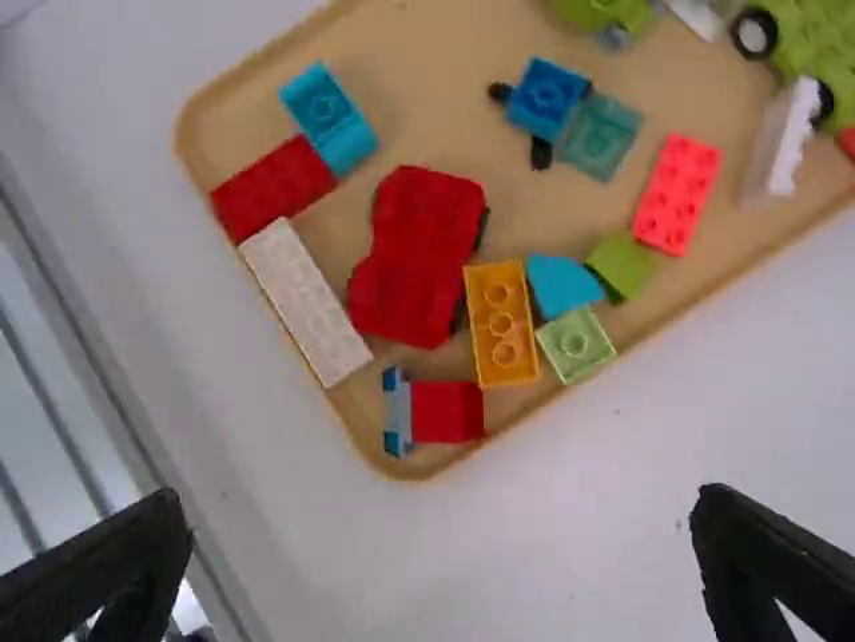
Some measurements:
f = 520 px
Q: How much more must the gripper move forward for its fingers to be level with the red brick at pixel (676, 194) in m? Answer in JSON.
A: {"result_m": 0.222}
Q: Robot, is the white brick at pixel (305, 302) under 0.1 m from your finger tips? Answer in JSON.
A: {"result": false}
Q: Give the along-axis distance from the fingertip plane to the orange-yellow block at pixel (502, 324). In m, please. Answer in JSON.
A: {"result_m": 0.181}
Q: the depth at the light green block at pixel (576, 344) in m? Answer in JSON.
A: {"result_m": 0.275}
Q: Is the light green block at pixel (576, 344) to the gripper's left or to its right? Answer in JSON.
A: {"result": "right"}
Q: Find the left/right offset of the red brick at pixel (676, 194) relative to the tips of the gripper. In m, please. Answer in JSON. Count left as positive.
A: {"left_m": -0.132}
